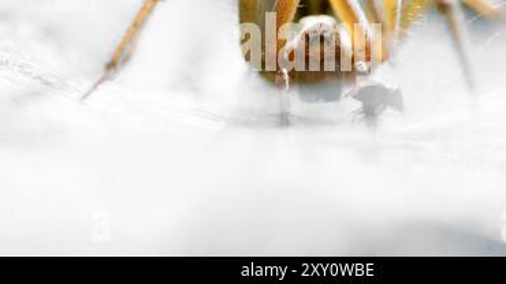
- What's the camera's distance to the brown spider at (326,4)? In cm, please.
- 7.4 centimeters.
